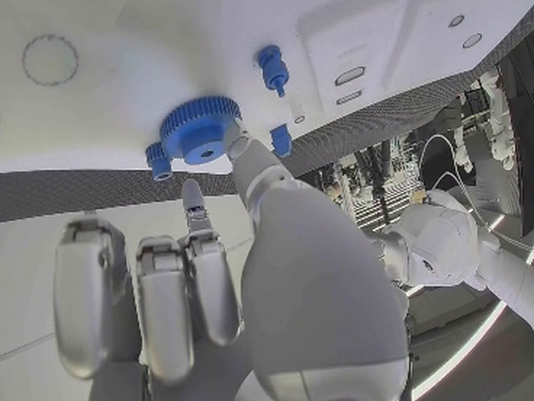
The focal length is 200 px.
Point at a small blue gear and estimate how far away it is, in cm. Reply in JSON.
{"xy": [192, 134], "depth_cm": 12.8}
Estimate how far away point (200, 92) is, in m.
0.111
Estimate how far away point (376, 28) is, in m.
0.080
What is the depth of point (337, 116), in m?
0.222
